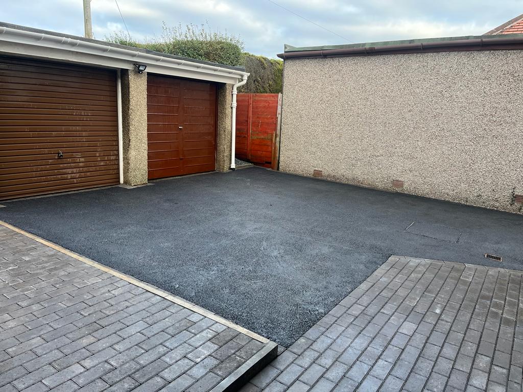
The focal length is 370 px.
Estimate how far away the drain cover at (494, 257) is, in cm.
524.0
